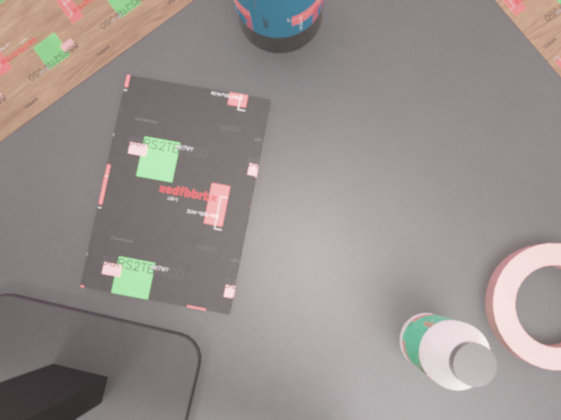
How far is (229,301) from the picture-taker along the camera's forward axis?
0.565 metres

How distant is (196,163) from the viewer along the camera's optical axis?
581 mm

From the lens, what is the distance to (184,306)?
1.855 feet

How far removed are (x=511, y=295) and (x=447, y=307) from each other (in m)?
0.060

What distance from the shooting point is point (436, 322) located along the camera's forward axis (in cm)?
48.3

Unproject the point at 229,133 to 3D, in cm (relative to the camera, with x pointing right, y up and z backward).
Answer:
(-5.1, 7.5, -58.3)

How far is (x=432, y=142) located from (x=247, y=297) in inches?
9.42

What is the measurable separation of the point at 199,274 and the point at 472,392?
28.3 centimetres

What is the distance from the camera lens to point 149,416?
558mm

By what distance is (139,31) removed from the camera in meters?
1.493

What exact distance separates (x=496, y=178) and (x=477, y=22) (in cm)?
16.2

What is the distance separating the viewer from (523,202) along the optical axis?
1.896 ft

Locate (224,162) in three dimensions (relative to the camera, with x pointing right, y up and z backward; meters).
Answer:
(-0.054, 0.047, -0.580)

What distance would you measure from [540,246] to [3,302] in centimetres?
51.4

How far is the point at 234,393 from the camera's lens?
0.567 m

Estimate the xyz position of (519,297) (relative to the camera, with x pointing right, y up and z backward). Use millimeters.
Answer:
(230, -84, -568)

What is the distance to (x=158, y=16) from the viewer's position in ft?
4.907

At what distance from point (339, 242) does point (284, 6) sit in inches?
8.92
